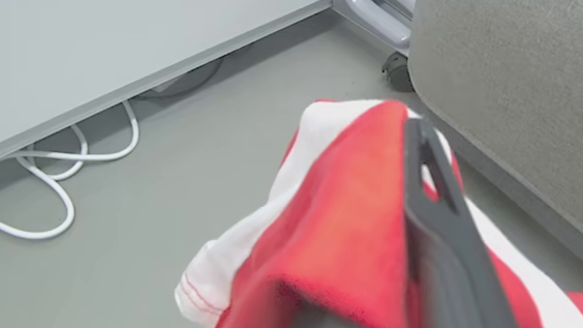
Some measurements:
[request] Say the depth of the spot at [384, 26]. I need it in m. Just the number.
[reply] 0.729
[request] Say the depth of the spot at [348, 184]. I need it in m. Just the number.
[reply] 0.083
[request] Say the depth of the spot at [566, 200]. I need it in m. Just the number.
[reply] 0.416
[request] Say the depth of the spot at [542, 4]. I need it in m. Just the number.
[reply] 0.351
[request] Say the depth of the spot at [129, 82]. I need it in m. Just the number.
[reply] 0.677
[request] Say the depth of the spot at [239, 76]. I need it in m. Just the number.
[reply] 0.787
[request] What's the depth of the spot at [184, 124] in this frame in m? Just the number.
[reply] 0.737
